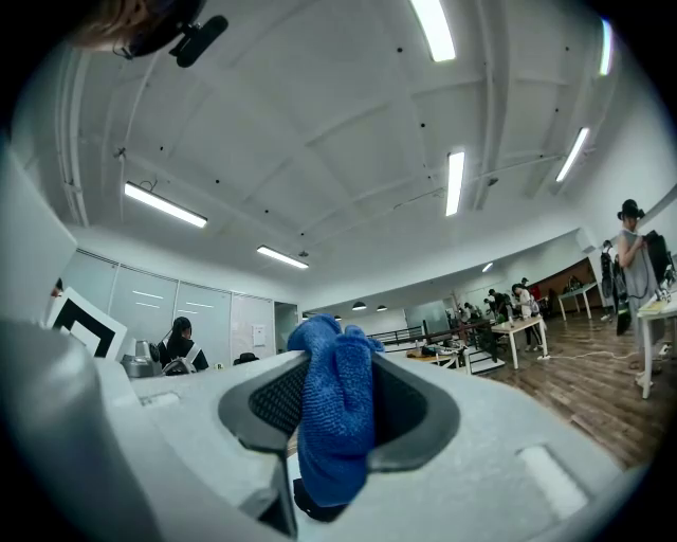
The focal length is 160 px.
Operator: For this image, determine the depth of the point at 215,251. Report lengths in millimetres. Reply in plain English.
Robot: Measured from the camera, the point at 215,251 is 2941 millimetres away.
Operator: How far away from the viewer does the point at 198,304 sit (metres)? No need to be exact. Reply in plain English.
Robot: From the viewpoint of this photo, the point at 198,304 is 2.38 metres away.
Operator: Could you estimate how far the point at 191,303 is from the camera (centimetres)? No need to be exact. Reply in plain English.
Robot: In camera coordinates, the point at 191,303 has a depth of 228 centimetres.
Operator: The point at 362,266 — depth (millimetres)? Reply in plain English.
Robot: In camera coordinates, the point at 362,266 has a depth of 4282 millimetres.
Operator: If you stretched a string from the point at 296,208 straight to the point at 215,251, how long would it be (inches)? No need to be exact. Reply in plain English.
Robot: Going straight from the point at 296,208 to the point at 215,251 covers 80 inches.
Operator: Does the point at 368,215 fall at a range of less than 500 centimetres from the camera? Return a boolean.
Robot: True
